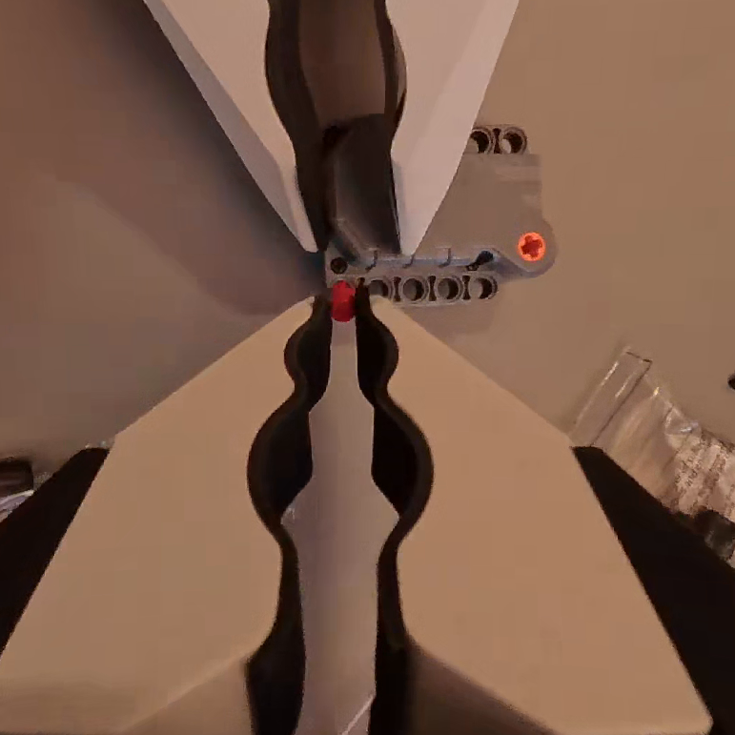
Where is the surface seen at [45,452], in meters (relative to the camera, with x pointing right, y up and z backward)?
(-0.071, -0.019, -0.166)

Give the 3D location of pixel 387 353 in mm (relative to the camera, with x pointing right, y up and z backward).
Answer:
(3, 2, -116)

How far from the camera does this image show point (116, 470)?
3.53 inches

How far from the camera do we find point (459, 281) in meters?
0.17

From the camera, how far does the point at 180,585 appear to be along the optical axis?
0.248 feet

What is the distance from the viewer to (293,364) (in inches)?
4.38

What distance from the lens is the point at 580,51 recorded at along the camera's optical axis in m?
0.19

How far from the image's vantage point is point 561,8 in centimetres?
19.2

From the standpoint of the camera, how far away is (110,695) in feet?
0.21

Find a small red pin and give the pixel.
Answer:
[341,303]

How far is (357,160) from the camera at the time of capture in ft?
0.51
